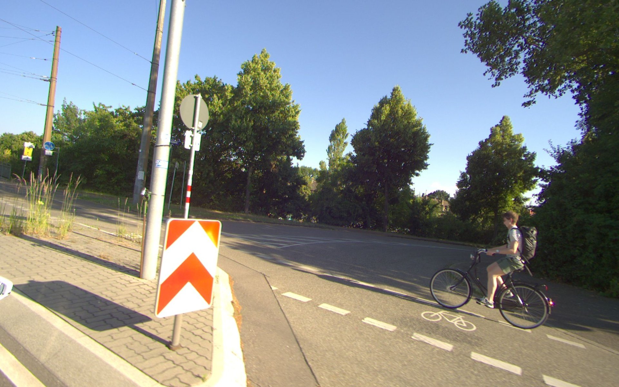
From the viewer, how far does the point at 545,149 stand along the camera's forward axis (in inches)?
437

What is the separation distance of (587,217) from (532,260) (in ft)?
21.5

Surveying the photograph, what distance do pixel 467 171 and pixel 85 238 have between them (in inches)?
1255

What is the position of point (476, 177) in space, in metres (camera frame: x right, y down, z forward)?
(15.53, -2.25, 29.83)

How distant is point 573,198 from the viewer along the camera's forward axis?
34.8 feet

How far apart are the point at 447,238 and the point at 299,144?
16878 millimetres

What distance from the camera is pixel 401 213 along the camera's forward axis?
3374 cm

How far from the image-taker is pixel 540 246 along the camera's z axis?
5211 millimetres

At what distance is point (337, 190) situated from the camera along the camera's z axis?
34.4 m

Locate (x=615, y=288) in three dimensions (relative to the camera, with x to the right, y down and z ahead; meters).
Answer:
(8.67, 2.35, 9.06)

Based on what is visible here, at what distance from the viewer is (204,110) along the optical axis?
5750 mm

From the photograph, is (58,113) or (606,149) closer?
(606,149)

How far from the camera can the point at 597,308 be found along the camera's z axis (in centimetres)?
759

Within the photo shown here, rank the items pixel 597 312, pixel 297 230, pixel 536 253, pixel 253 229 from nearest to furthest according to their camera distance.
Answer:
pixel 536 253, pixel 597 312, pixel 253 229, pixel 297 230

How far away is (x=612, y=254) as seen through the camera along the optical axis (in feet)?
30.6

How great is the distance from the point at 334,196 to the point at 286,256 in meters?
18.9

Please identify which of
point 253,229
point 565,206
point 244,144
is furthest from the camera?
point 244,144

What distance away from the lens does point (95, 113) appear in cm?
2583

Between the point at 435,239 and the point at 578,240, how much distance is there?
17.6 meters

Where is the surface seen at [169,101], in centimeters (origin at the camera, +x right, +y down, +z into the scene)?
(-195, -134, 439)

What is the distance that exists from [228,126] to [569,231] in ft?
63.2

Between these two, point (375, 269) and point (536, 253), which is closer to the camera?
point (536, 253)

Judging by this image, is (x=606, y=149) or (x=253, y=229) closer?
(x=606, y=149)
